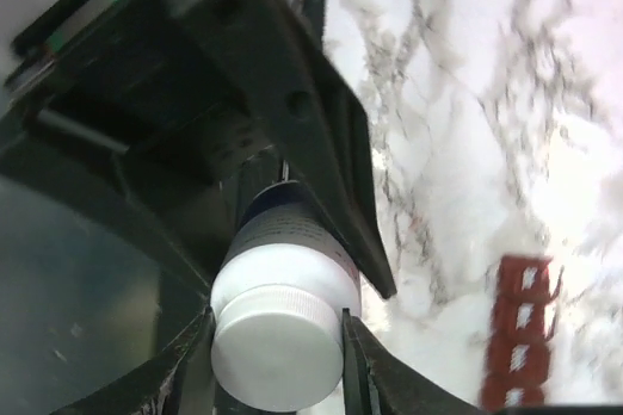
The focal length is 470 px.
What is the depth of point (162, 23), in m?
0.122
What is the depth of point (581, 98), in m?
0.361
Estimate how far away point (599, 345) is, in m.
0.321
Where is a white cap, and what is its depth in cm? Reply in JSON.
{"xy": [276, 348], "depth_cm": 13.1}
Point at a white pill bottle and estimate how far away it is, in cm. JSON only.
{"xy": [287, 283], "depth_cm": 13.9}
